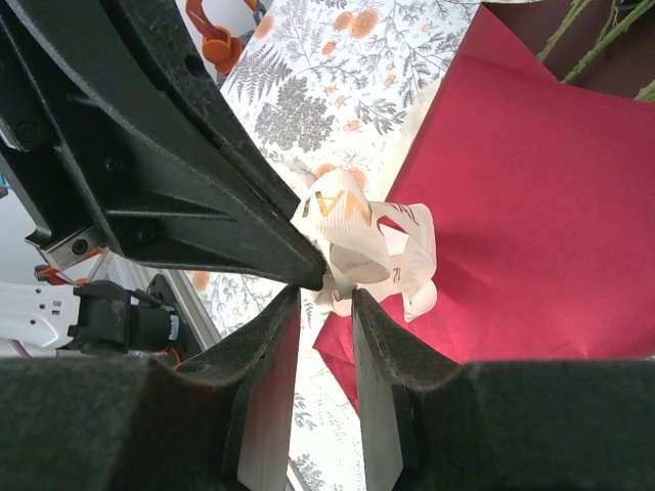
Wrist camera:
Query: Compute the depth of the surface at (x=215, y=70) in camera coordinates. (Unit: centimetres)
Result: Looks like 72.7cm.
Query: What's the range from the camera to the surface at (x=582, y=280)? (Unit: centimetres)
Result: 26.4cm, roughly.
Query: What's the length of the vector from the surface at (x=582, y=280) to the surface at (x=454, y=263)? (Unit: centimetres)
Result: Just about 8.7cm.
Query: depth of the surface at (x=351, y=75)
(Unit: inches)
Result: 19.5in, roughly.
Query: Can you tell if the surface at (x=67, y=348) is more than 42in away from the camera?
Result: No
